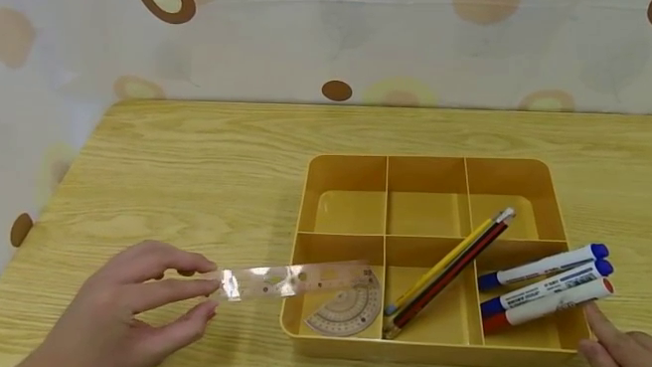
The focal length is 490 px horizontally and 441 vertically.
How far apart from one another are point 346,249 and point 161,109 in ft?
1.246

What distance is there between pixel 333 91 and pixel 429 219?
253 millimetres

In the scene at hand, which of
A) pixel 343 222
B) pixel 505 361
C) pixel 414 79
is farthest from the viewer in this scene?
pixel 414 79

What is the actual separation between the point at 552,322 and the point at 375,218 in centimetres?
21.4

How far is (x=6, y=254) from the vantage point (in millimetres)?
599

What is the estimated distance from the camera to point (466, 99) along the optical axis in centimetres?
66.6

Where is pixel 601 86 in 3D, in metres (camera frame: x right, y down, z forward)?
(0.357, -0.138, 0.609)

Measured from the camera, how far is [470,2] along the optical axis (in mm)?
532

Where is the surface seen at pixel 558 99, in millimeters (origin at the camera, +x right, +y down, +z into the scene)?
(315, -124, 641)

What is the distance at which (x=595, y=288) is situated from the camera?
1.316 ft

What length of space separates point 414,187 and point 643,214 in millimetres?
255

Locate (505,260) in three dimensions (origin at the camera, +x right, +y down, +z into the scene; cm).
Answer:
(17.2, 8.1, 47.4)

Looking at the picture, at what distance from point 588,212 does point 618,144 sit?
127mm

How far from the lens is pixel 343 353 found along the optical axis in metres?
0.495

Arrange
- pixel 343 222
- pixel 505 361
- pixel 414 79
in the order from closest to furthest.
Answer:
pixel 505 361
pixel 343 222
pixel 414 79

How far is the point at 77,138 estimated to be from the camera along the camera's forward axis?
69.7cm

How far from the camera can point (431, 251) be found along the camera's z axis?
538 millimetres

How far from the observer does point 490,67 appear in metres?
0.611

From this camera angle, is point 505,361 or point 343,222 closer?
point 505,361

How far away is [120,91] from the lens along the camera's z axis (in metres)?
0.730

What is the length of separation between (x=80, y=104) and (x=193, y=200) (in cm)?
22.2

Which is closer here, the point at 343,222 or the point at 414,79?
the point at 343,222
